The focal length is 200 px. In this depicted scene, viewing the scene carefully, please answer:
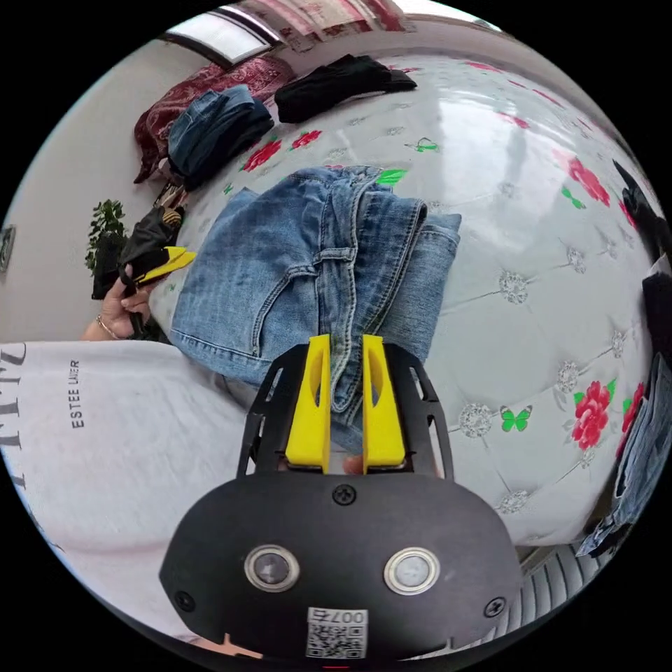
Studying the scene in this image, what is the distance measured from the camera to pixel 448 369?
15.1 cm

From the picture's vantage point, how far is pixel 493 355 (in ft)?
0.446

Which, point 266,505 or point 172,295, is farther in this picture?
point 172,295

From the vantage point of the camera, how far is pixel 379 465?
0.057m

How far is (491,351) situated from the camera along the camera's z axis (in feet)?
0.449

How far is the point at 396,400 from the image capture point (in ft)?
0.257

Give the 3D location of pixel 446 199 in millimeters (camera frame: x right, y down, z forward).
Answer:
(122, -159, 163)

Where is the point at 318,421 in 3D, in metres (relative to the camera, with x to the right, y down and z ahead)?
(-0.007, 0.030, 0.071)

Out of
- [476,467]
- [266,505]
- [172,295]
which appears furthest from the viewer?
[172,295]

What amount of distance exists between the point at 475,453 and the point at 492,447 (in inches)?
0.65

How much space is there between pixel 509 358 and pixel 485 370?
1.03 inches

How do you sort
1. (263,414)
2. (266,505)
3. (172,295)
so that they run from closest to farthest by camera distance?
1. (266,505)
2. (263,414)
3. (172,295)

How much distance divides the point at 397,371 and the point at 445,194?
218mm

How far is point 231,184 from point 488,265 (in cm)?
58.8

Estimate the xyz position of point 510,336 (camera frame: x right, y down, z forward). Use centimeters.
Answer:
(15.1, -0.6, 13.1)

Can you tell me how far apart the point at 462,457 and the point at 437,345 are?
4.09 inches

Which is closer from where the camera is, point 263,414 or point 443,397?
point 263,414

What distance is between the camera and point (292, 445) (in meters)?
0.062

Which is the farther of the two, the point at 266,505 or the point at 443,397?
the point at 443,397

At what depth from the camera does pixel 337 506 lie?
0.135ft

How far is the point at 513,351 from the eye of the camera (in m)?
0.128

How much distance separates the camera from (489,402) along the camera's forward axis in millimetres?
132

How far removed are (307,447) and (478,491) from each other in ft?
0.606
